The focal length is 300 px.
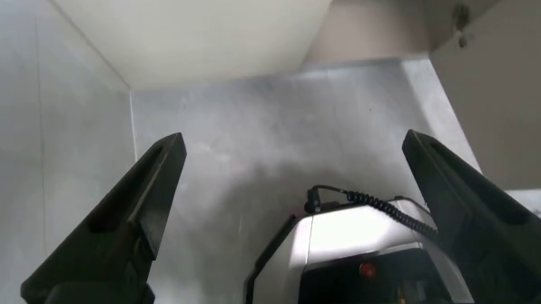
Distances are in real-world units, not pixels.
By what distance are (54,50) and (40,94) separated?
0.092 m

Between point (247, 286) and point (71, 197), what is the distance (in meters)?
0.335

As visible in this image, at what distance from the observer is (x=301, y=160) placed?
32.61 inches

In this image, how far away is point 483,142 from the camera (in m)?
0.728

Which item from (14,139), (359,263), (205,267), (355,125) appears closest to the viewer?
(14,139)

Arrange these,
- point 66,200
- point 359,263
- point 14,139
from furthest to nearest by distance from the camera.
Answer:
point 359,263 > point 66,200 > point 14,139

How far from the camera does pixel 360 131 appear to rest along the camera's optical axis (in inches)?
34.18

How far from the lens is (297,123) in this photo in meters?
0.845

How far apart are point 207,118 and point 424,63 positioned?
0.713 meters

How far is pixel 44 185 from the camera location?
1.251 feet

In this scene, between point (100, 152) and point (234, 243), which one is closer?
point (100, 152)

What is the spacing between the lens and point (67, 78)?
476 mm

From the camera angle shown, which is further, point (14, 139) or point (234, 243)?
point (234, 243)

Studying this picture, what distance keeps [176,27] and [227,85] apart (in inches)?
13.79

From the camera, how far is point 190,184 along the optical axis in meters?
0.775

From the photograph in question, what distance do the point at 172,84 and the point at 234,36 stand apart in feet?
0.741

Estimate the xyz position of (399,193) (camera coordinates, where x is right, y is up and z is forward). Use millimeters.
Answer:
(374, -120, 847)

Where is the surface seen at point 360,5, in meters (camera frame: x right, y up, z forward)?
(0.242, 0.393, 0.788)

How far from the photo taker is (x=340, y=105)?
0.874 meters

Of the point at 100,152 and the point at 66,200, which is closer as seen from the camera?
the point at 66,200

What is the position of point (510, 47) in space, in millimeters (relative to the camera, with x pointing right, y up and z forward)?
(499, 217, 603)

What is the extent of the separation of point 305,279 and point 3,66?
53.5 cm

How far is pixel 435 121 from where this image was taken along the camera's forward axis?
2.978 ft
